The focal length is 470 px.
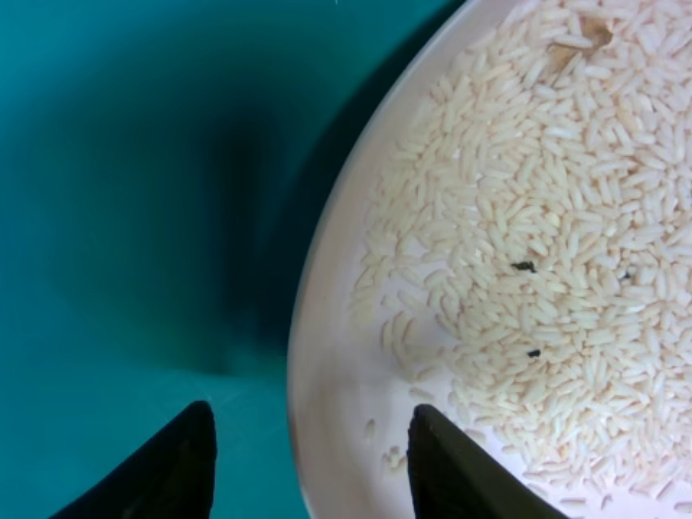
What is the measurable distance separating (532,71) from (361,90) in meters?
0.034

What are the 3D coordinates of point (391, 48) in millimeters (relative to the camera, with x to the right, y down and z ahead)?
(9, -42, 94)

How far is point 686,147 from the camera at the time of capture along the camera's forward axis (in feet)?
0.338

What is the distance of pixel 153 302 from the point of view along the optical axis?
0.101 m

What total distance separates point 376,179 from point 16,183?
76mm

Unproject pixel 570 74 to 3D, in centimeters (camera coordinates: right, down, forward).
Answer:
(4.4, -3.7, 9.5)

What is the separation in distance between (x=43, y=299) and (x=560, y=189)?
0.115m

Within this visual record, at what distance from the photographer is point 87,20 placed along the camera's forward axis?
0.290 ft

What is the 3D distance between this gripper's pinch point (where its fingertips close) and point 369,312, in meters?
0.028

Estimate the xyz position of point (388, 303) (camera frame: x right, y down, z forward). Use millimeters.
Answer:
(9, 10, 104)

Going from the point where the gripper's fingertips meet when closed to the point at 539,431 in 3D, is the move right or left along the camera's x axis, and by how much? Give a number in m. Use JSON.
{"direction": "right", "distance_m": 0.054}

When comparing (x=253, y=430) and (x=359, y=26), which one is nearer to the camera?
(x=359, y=26)

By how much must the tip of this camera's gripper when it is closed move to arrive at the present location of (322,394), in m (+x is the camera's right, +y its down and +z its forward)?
(0.002, -0.004, 0.010)

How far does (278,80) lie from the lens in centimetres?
9.3

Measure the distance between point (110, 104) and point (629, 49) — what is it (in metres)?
0.104

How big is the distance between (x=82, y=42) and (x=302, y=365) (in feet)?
0.263

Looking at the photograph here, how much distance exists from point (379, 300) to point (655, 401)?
0.236ft

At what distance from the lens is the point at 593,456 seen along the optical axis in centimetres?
12.2

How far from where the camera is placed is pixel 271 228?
0.100 m

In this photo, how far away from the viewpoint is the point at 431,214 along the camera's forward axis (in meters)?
0.100

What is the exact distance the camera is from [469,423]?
0.115 metres

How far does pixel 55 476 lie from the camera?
11.1 centimetres

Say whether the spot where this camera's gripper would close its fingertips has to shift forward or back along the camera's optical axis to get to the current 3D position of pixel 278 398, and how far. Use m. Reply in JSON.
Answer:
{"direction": "forward", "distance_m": 0.018}
